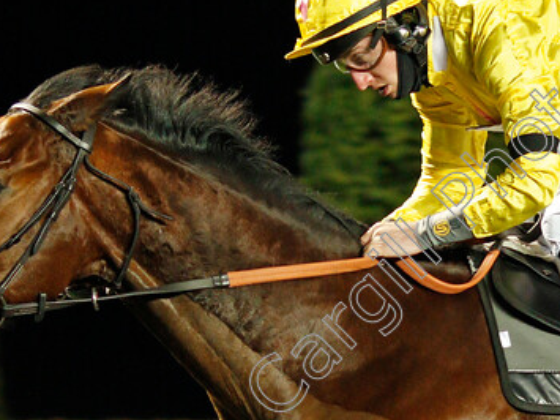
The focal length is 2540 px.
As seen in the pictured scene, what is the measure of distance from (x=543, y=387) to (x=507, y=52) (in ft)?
2.30

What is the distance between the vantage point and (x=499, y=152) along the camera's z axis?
23.2 feet

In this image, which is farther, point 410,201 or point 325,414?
point 410,201

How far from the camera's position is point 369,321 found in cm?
546

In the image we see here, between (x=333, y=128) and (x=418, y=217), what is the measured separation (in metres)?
1.60

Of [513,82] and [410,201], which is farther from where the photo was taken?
[410,201]

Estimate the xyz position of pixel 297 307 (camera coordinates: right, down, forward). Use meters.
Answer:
(0.04, 0.21, 5.46)

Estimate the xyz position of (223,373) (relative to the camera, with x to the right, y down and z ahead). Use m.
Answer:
(-0.12, 0.35, 5.44)

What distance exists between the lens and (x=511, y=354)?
5.35 meters

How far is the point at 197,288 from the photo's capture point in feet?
17.4

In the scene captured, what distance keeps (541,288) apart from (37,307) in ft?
3.75

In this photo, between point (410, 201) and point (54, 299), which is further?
point (410, 201)

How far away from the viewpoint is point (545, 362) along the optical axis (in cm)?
534

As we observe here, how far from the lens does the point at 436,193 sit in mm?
6236

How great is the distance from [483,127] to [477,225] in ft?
3.14

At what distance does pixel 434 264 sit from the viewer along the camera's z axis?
565 cm

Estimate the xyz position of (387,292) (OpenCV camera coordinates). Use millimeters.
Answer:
(233, 180, 5527)

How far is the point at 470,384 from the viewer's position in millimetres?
5335

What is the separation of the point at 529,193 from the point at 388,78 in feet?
2.12

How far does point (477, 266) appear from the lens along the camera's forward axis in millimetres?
5621

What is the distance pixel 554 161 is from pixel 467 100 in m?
0.72
